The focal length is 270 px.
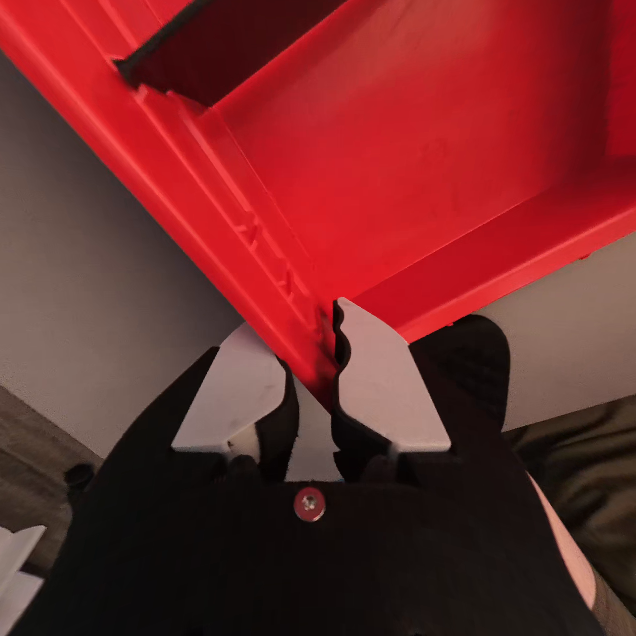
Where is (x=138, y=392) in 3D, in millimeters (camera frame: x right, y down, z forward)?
(-145, 60, 216)

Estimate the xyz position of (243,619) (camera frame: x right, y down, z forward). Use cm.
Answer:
(-1.1, 4.3, 3.8)

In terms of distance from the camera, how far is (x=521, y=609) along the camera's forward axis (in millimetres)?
39

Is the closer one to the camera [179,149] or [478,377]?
[179,149]

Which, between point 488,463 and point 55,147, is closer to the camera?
point 488,463

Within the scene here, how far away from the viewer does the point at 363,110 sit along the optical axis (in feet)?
0.445

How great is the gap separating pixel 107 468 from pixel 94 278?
153 mm

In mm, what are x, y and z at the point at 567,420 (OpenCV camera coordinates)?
(346, 143, 370)

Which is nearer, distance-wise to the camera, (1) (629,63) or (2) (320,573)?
(2) (320,573)

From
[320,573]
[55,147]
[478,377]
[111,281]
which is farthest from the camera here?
[478,377]

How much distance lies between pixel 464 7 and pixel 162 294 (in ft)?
0.718

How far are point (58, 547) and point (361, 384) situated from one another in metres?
2.649

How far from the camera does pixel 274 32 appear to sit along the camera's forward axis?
9.5 cm

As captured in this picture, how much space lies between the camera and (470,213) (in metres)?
0.171

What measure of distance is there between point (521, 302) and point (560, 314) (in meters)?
0.044

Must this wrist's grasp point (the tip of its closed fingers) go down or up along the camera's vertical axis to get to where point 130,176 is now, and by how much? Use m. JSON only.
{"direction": "up", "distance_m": 0.023}

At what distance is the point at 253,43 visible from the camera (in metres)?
0.092

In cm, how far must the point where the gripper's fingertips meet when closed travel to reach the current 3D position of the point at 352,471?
14.3

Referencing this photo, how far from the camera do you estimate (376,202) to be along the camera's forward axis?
6.31 inches

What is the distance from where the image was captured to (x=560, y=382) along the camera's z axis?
0.269 meters

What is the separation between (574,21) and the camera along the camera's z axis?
12.8cm

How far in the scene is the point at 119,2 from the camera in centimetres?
8.0

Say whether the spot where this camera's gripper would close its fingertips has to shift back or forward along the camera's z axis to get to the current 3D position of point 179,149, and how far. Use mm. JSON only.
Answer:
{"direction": "back", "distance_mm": 65}

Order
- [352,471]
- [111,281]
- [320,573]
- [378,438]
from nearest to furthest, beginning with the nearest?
[320,573], [378,438], [111,281], [352,471]

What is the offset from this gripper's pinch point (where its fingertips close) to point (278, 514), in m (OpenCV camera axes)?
(-0.007, 0.045, -0.095)

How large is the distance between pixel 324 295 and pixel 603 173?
7.15 inches

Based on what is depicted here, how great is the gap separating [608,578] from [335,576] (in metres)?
0.439
